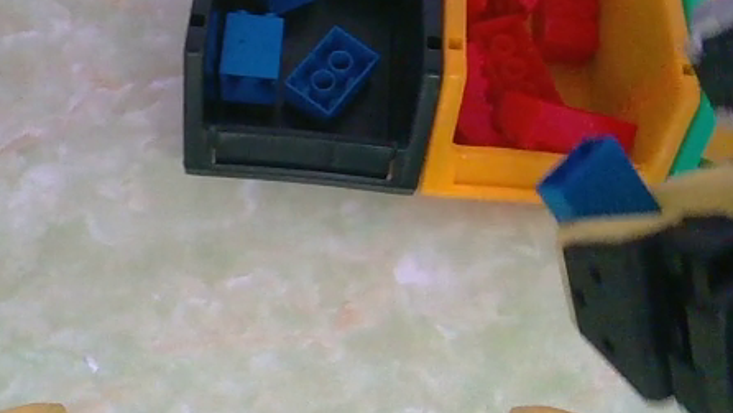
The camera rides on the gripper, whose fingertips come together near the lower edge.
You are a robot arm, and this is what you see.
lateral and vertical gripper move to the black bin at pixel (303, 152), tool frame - 0.6 cm right, 6.8 cm down
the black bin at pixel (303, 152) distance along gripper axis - 22.7 cm
